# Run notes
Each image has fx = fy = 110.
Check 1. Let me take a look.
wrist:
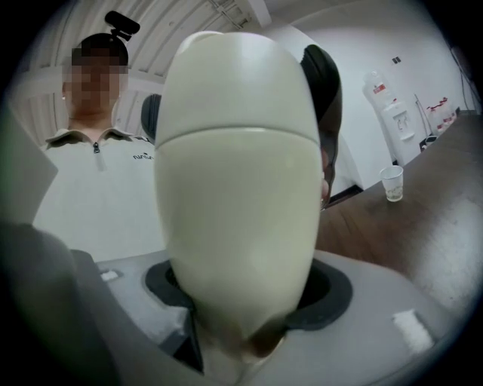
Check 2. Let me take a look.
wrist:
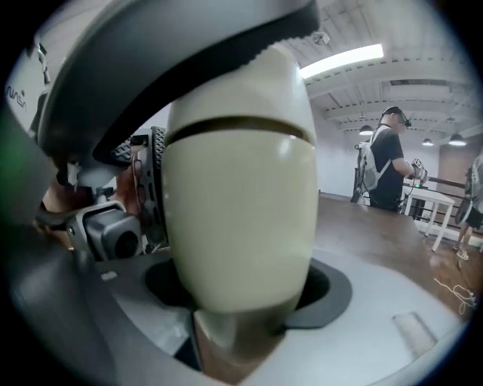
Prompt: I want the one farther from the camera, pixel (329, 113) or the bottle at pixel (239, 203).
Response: pixel (329, 113)

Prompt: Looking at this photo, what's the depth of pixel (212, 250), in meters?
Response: about 0.056 meters

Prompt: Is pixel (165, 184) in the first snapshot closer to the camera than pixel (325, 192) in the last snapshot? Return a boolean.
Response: true

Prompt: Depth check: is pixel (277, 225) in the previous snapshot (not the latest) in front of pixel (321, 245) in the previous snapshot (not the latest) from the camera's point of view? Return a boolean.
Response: true

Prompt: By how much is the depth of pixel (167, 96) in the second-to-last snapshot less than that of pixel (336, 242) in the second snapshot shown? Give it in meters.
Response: 0.319 meters

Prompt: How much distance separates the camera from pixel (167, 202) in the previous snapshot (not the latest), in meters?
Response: about 0.062 meters

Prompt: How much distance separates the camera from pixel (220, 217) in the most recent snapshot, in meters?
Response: about 0.055 meters

